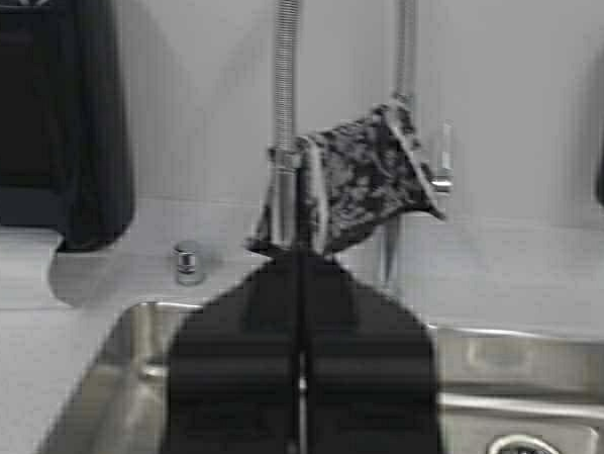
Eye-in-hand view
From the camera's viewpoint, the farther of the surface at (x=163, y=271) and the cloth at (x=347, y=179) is the surface at (x=163, y=271).
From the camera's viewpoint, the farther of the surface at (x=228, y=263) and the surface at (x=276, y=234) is the surface at (x=228, y=263).
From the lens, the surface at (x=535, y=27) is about 82.7 centimeters away.
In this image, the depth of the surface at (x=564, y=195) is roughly 91.7 centimeters.
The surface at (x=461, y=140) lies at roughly 89.9 centimeters from the camera.
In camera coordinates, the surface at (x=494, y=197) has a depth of 92.9 centimeters.
